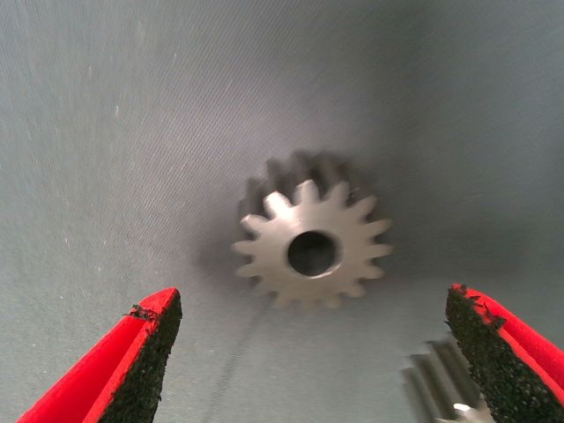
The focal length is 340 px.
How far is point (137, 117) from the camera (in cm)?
9.5
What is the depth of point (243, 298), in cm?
12.5
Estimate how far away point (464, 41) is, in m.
0.090
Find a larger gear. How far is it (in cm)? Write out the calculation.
Location: (312, 247)
Edges: (251, 181), (364, 293)
Apparent size = sqrt((364 - 251)^2 + (293 - 181)^2) = 159 px
Actual size ≈ 4.6 cm
Distance = focal length * actual size / apparent size = 340 * 4.6 / 159 = 9.8 cm
